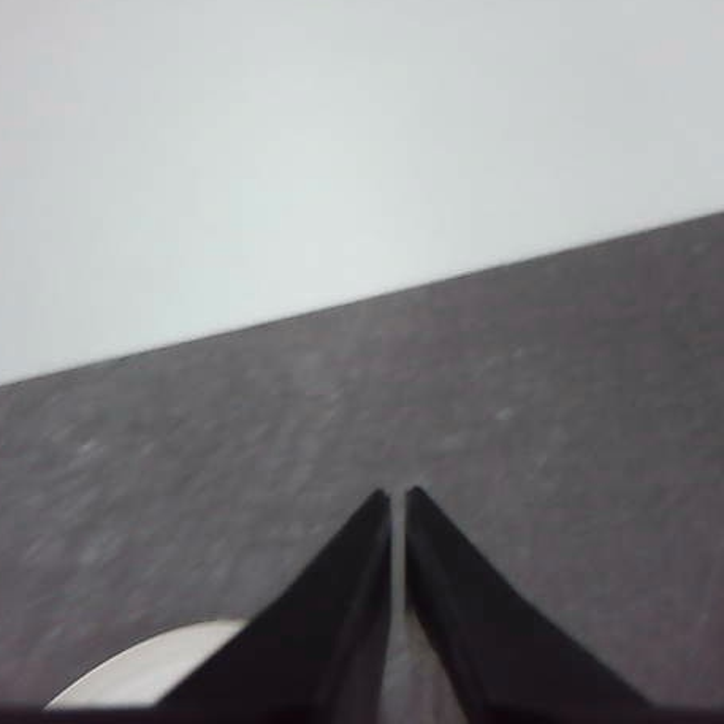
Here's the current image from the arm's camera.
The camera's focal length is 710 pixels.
left/right + up/down from the gripper axis to the white plate near 152,667
(Unit: centimetres)
Answer: left 13.5, then down 24.2
how far ahead along the gripper direction is the white plate near 152,667
(Unit: centimetres)
Answer: 20.3
